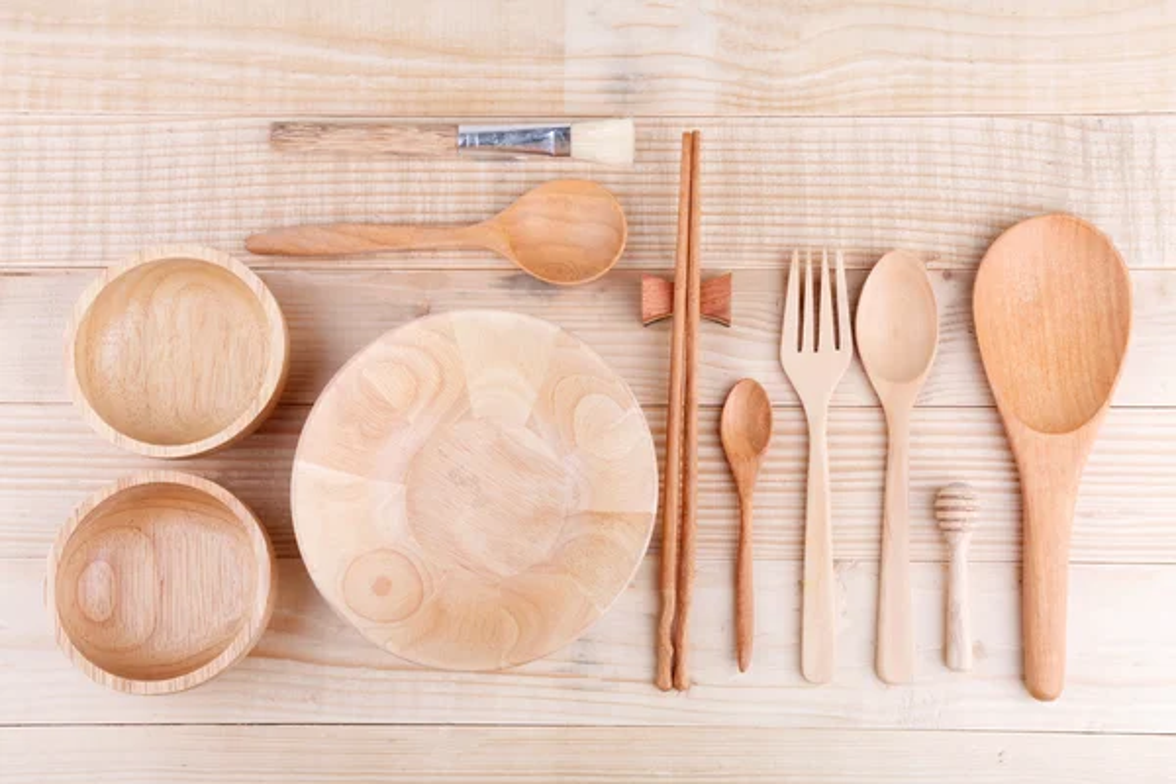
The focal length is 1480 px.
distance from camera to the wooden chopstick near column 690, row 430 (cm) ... 61.5
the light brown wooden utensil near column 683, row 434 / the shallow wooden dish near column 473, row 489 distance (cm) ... 9.2
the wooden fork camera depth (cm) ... 62.6
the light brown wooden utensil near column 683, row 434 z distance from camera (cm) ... 62.2
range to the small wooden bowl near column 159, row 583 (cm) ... 61.7
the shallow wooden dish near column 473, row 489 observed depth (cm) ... 59.8
